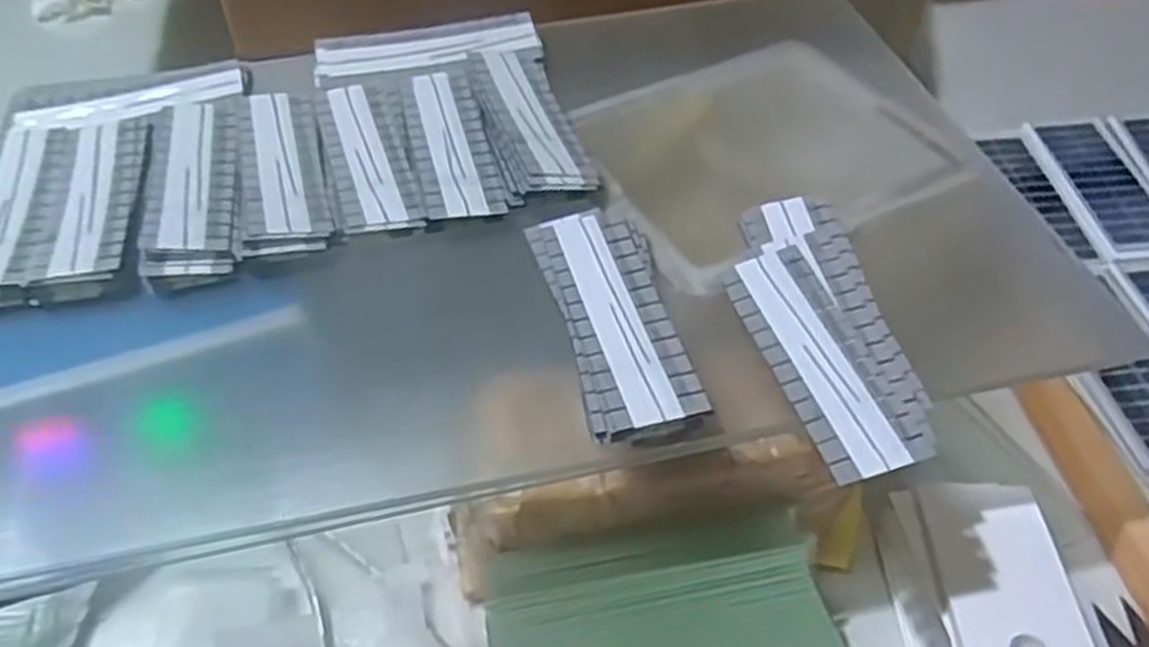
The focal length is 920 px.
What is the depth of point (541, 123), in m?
0.497
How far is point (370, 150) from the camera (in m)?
0.481
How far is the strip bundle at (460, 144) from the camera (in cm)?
49.1
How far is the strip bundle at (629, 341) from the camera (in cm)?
39.9
